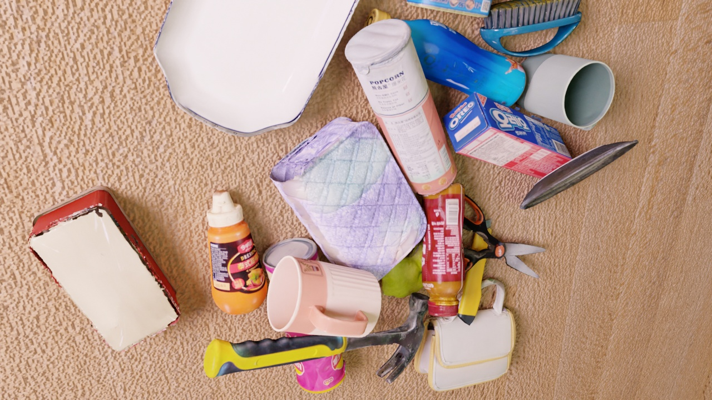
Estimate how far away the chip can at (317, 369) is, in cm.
67.5
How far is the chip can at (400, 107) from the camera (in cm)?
59.3
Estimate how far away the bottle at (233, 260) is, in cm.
60.6
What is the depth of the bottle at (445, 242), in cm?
68.1
